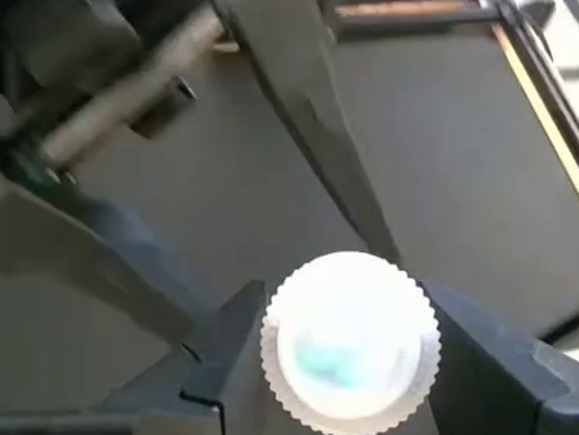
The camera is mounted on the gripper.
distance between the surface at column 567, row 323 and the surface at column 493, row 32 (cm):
49.5
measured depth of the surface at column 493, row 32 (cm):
65.3
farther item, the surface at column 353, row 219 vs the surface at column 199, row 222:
surface at column 199, row 222
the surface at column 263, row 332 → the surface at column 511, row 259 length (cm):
45.8
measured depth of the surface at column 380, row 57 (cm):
62.1
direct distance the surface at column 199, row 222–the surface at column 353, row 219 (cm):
38.7
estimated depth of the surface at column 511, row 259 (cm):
48.4
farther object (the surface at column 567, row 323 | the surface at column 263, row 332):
surface at column 567, row 323
